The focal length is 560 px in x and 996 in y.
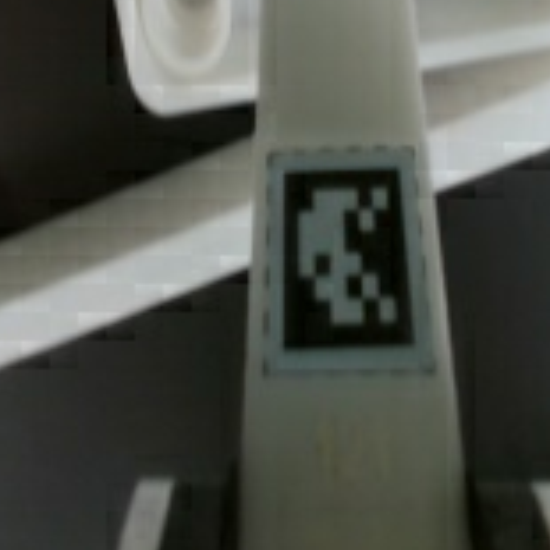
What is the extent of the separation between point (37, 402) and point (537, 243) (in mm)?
289

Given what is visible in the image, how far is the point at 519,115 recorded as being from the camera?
0.235m

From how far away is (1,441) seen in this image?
350mm

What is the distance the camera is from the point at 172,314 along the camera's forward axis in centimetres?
31.3

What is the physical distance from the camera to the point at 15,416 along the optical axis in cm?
34.2

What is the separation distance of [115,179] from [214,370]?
91mm

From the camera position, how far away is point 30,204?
0.925 feet

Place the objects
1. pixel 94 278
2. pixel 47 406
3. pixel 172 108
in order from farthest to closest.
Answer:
pixel 47 406 → pixel 94 278 → pixel 172 108

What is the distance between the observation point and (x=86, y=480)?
36.8cm

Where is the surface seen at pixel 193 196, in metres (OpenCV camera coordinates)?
(-0.038, -0.021, 0.264)

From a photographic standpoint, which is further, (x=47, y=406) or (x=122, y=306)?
(x=47, y=406)

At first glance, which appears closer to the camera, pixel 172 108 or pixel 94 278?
pixel 172 108

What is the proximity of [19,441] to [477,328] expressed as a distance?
27.6 cm

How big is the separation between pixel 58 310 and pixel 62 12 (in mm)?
78

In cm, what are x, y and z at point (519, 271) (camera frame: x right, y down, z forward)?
(13.8, -0.1, 31.0)

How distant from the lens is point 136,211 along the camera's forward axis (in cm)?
27.1

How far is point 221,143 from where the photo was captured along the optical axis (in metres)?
0.271

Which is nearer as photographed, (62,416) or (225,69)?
(225,69)

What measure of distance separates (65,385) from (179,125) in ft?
0.408

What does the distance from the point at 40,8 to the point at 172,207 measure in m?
0.072

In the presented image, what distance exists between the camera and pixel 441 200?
11.37 inches

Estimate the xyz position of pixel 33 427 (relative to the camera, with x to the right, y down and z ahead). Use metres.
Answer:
(-0.142, 0.050, 0.346)

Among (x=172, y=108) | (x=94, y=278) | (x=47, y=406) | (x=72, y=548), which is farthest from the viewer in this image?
(x=72, y=548)
